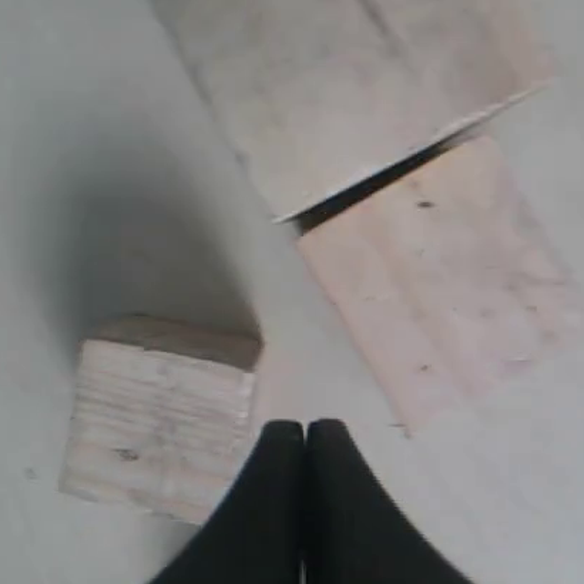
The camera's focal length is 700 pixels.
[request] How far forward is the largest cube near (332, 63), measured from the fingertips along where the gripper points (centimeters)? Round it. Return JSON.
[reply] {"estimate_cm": 7}
